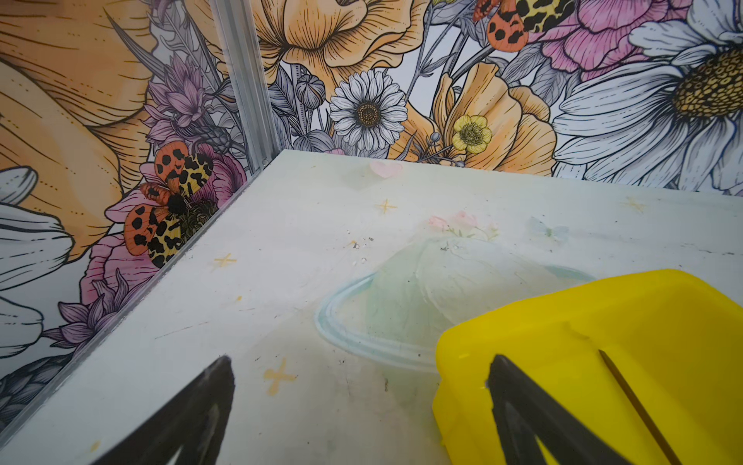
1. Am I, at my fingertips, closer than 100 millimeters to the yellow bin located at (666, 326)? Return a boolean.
false
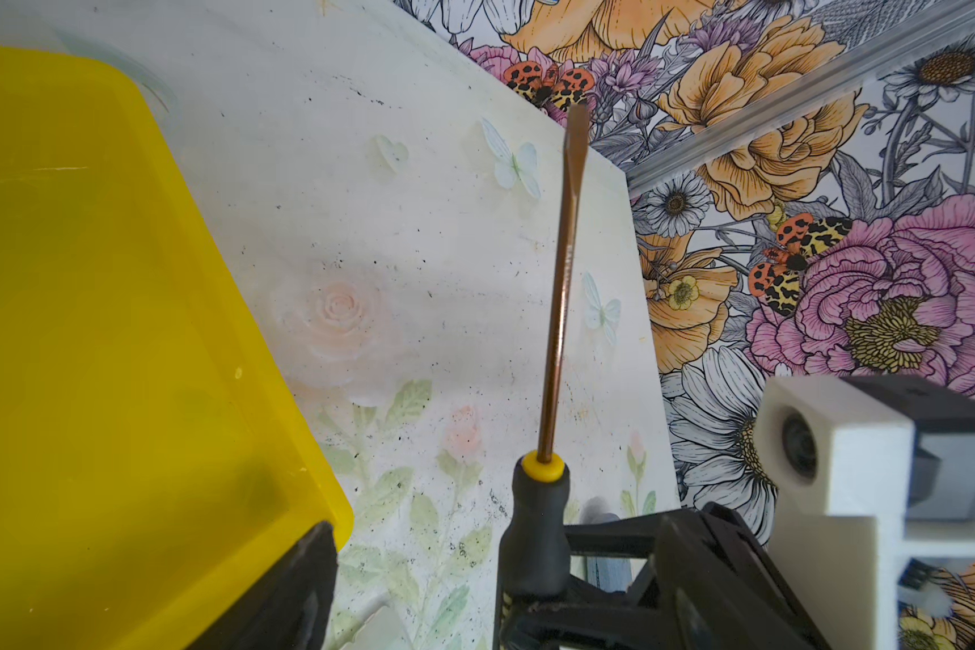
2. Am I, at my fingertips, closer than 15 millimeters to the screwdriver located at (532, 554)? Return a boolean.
false
